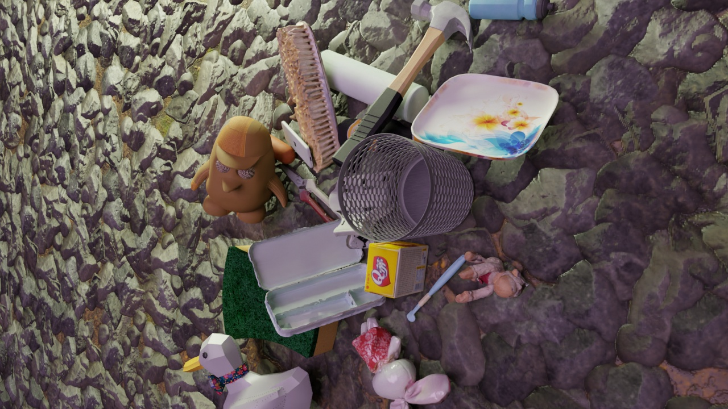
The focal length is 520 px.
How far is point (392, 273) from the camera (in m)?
0.85
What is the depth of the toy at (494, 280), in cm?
81.3
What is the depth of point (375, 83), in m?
0.91
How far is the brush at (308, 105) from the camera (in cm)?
96.0
